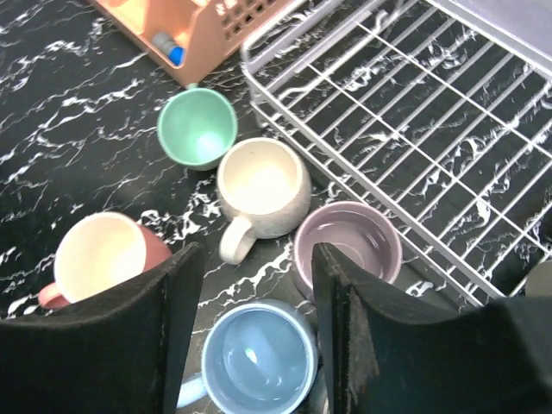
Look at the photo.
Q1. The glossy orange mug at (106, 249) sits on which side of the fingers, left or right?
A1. Left.

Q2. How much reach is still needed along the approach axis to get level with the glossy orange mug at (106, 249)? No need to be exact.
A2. 96 millimetres.

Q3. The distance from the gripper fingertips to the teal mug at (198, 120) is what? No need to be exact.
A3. 302 millimetres.

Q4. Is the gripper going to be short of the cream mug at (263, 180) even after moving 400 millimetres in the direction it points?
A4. No.

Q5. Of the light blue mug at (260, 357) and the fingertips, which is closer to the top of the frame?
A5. The fingertips.

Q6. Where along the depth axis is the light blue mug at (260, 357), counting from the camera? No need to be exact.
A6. 307 millimetres.

